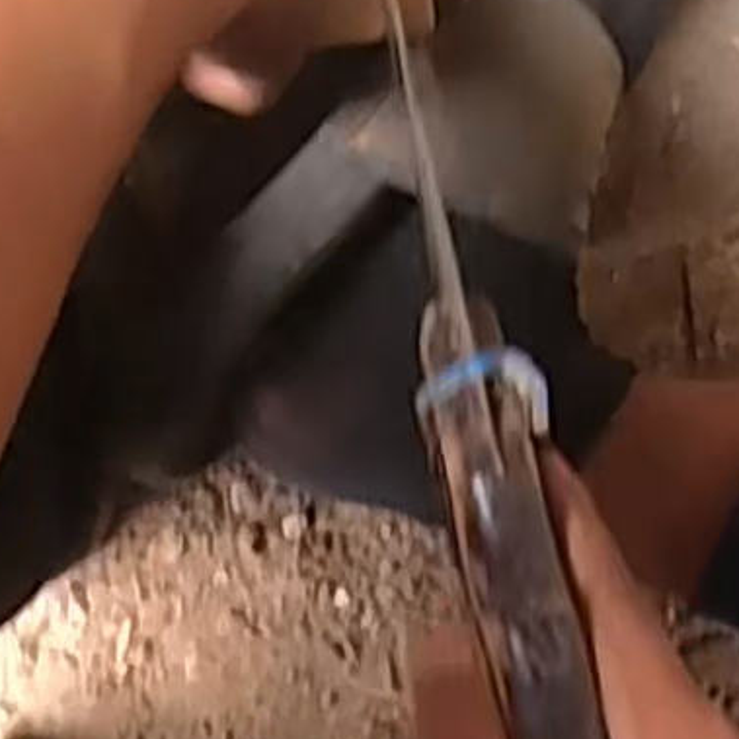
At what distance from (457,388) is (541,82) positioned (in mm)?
162

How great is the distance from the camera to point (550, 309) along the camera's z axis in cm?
45.7

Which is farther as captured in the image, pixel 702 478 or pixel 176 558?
pixel 176 558

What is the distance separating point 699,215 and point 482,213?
0.15m

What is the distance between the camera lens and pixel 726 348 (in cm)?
56.3

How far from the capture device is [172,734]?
0.54 meters

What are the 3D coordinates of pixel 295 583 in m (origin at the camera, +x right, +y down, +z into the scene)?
(-0.027, 0.080, 0.538)

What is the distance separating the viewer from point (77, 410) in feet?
1.65

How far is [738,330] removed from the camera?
564mm

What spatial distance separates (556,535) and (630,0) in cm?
22.5

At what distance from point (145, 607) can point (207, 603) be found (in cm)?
2.3

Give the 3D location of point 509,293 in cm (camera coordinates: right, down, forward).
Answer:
(4.6, -2.5, 45.2)

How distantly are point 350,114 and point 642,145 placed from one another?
0.508 ft

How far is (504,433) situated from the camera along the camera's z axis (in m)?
0.31

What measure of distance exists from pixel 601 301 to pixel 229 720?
0.21 meters

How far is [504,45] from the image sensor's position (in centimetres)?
44.0

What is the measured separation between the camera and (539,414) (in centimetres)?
31.3

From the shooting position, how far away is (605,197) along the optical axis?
552 mm

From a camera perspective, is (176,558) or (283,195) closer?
(283,195)

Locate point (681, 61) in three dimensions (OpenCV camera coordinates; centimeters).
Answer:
(12.7, -12.5, 55.4)

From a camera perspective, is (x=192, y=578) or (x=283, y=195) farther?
(x=192, y=578)
